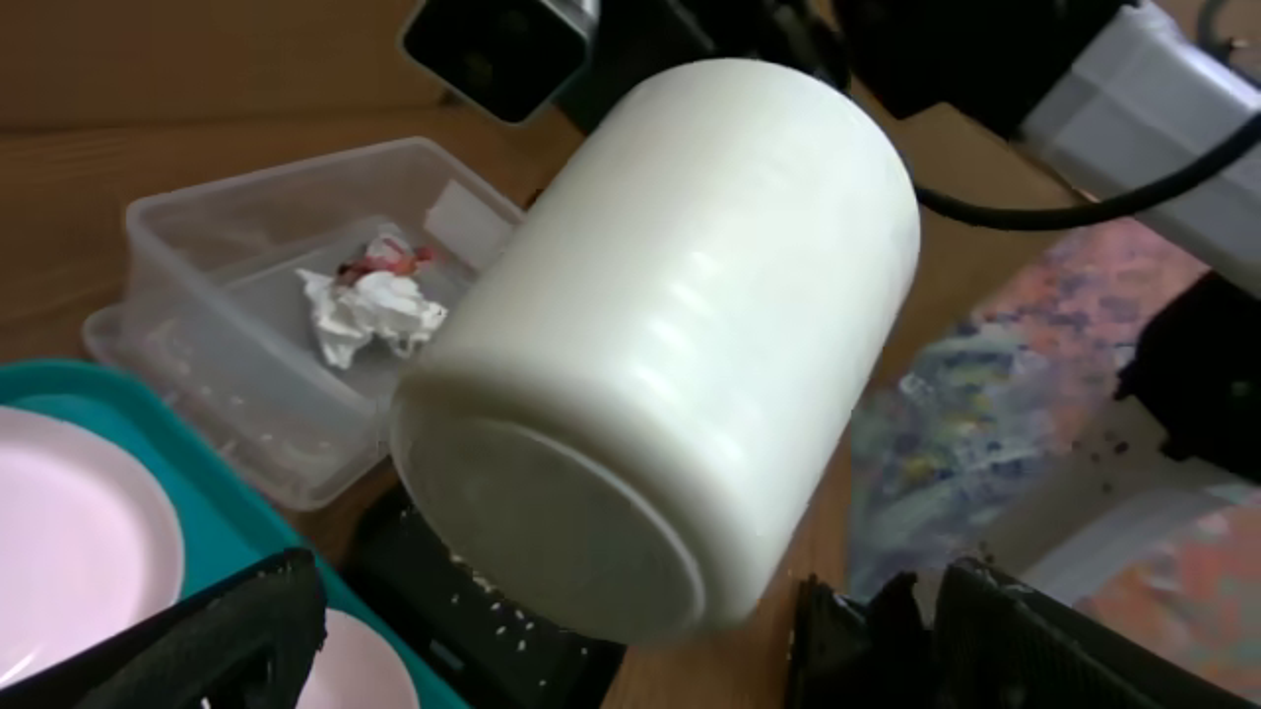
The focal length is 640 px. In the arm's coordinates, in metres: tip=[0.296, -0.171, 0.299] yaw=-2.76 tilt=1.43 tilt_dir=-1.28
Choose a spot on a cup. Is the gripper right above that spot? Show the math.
Cup: at (670, 335)
Where the gripper would land: (626, 583)
Error right in the image ≈ -0.016 m (as if seen from straight overhead; perspective puts the point's pixel right of the landing spot)
Error up in the image ≈ 0.012 m
Image right, in the arm's axes = (cos(yaw), sin(yaw)) = (cos(-2.76), sin(-2.76)) = (-0.928, -0.372)
Image up, in the arm's axes = (-sin(yaw), cos(yaw)) = (0.372, -0.928)
Move = error right × image right + error up × image up = -0.016 × (-0.928, -0.372) + 0.012 × (0.372, -0.928) = (0.019, -0.005) m
Target = tip + move = (0.296, -0.171) + (0.019, -0.005) = (0.315, -0.176) m
Distance to move = √(0.019² + (-0.005)²) = 0.01965 m
Lined up (within 0.02 m)? 0.01965 < 0.02, so yes
